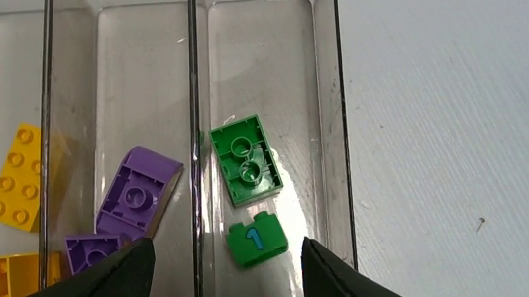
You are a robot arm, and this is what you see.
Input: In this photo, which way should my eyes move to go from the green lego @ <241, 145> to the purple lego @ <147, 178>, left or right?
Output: left
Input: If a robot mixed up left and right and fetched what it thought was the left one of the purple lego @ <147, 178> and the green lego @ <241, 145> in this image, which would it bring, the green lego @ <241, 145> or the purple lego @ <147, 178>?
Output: the green lego
